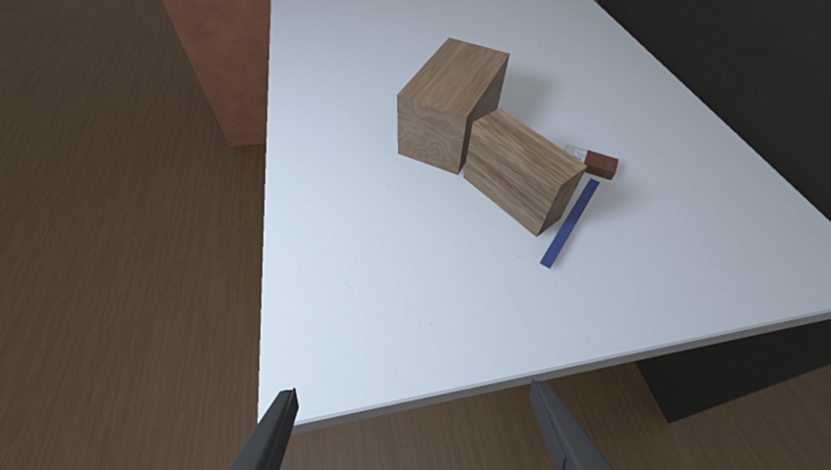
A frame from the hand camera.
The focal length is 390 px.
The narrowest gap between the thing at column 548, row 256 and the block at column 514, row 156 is 0.2 inches.
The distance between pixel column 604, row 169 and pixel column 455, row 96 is 7.1 inches.
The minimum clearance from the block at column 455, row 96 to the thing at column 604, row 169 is 3.7 inches.
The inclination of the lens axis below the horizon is 53 degrees.
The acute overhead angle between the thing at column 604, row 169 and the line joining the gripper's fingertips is 27 degrees.
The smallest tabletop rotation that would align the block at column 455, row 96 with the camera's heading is 24 degrees.
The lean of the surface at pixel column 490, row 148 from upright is 0 degrees.
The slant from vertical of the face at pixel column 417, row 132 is 0 degrees.
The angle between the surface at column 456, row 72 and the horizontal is 0 degrees.
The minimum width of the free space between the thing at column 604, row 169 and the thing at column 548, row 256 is 0.6 inches.
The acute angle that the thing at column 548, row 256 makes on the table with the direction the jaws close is 53 degrees.
